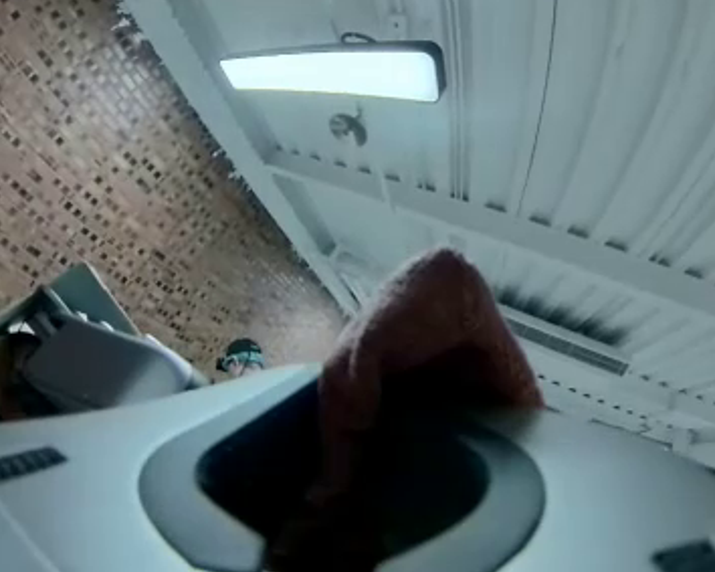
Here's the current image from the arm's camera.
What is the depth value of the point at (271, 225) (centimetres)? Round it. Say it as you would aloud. Two hundred eighty-three centimetres
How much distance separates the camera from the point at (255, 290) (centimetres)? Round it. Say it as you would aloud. Three hundred five centimetres
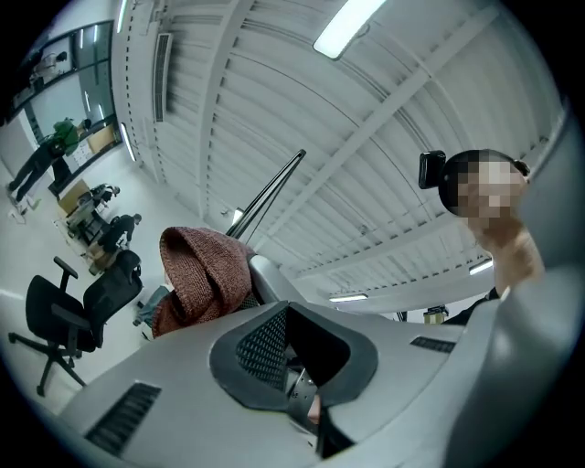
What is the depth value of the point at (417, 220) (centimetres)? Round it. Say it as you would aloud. One hundred forty-two centimetres
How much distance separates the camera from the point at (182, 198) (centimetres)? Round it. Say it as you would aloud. Three hundred twenty-seven centimetres
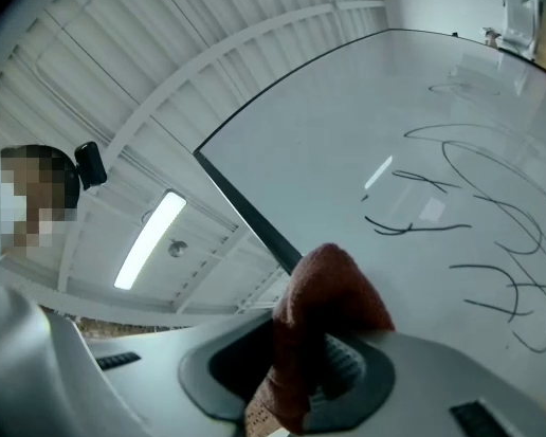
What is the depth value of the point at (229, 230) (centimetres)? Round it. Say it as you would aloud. Two hundred sixteen centimetres
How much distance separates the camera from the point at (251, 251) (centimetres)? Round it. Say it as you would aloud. Two hundred sixty-five centimetres
